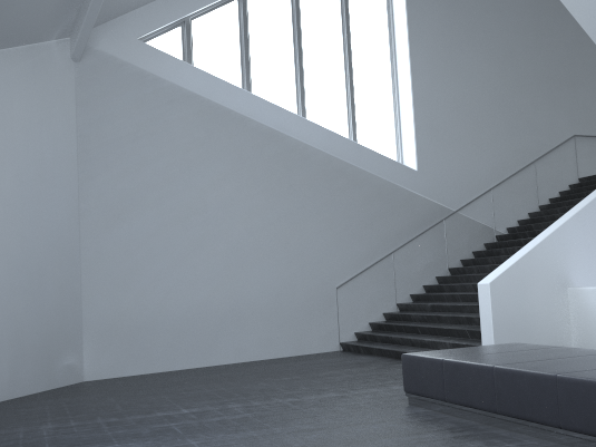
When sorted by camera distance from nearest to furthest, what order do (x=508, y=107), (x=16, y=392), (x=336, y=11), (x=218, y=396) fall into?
(x=218, y=396) < (x=16, y=392) < (x=336, y=11) < (x=508, y=107)

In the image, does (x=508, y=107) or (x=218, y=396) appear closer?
(x=218, y=396)

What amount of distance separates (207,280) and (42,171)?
385 centimetres

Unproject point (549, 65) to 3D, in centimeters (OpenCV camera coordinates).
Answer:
(632, -397, 2422)

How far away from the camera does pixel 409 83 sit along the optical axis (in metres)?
21.9

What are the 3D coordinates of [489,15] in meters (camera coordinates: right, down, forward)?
(4.61, -5.02, 23.27)

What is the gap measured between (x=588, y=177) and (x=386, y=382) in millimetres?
12376

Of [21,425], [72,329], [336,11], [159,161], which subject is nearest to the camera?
[21,425]

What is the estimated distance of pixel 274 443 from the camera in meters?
9.34

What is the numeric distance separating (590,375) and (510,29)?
17.1 metres

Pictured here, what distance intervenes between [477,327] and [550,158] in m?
8.87

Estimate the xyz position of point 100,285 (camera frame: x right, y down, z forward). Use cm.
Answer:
(-342, 107, 1783)

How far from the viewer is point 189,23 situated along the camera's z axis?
19.7m

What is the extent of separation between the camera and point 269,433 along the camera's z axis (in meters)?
9.99

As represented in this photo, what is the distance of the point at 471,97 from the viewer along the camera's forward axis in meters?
22.8

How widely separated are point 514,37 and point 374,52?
3.93m

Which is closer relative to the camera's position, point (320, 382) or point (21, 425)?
point (21, 425)

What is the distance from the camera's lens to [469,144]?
2260cm

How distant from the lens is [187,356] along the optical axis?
18.6 m

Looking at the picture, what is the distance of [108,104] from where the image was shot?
1814cm

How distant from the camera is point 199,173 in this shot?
62.2ft

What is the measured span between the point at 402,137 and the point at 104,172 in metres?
7.18
